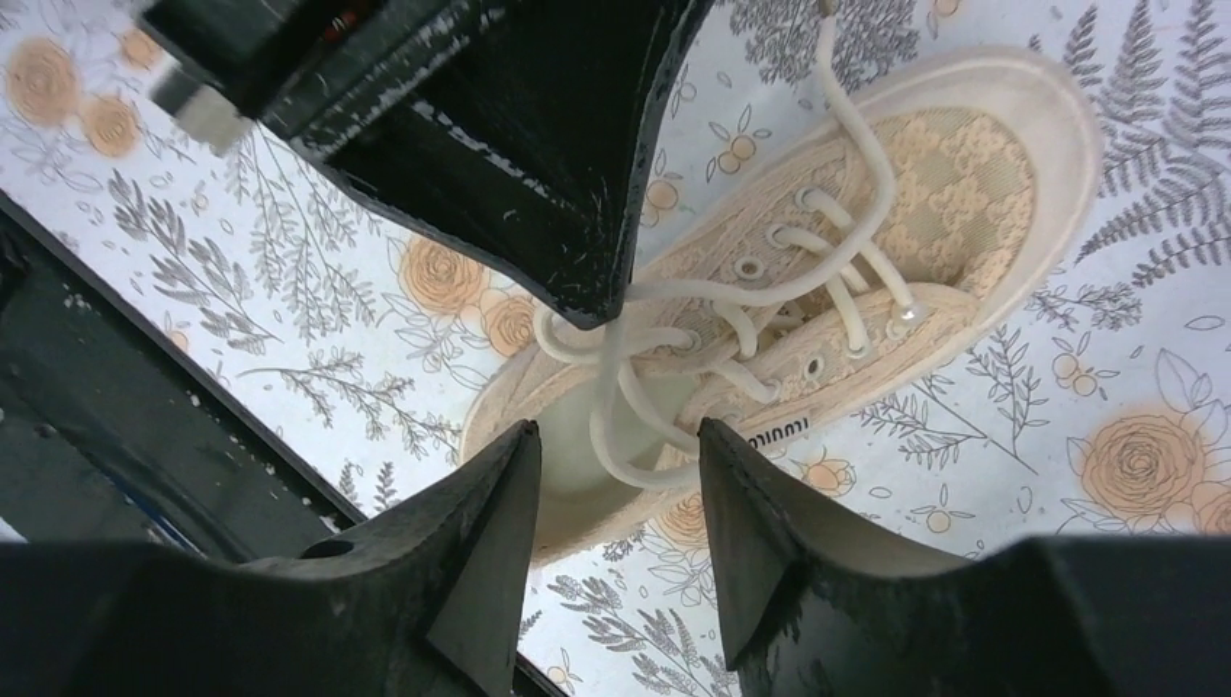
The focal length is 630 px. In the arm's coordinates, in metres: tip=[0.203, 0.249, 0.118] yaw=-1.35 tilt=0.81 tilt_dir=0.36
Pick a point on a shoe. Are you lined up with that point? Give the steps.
Shoe: at (831, 276)
Spot straight below the gripper: (636, 410)
Error right in the picture ≈ 0.056 m
Error up in the picture ≈ 0.038 m
Picture right, in the arm's axes = (cos(yaw), sin(yaw)) = (cos(-1.35), sin(-1.35)) = (0.219, -0.976)
Picture up, in the arm's axes = (-sin(yaw), cos(yaw)) = (0.976, 0.219)
Move = error right * picture right + error up * picture up = 0.056 * (0.219, -0.976) + 0.038 * (0.976, 0.219) = (0.049, -0.046) m
Goal = tip + move = (0.203, 0.249) + (0.049, -0.046) = (0.252, 0.203) m
Distance to move = sqrt(0.049^2 + (-0.046)^2) = 0.067 m
Lined up (within 0.02 m)? 0.067 >= 0.02, so no
